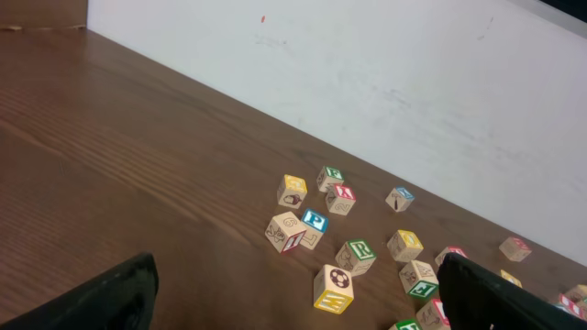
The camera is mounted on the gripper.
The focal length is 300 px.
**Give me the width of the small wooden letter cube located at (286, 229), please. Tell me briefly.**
The estimated width of the small wooden letter cube located at (286, 229) is 3.9 cm.

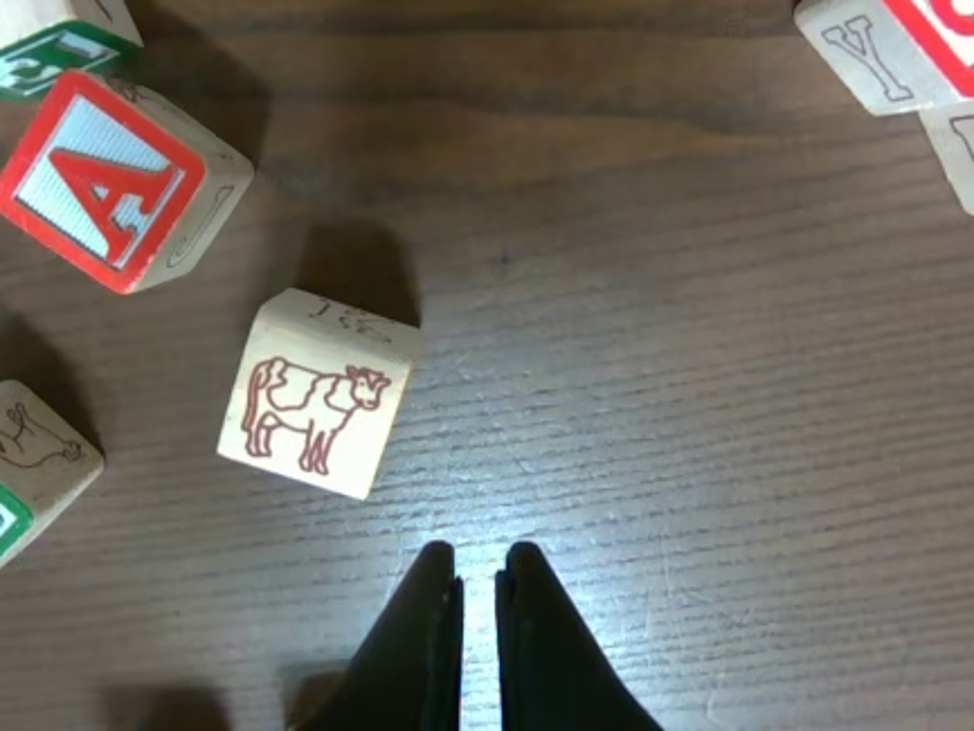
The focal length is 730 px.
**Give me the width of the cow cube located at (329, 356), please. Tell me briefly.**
The estimated width of the cow cube located at (329, 356) is 3.0 cm.

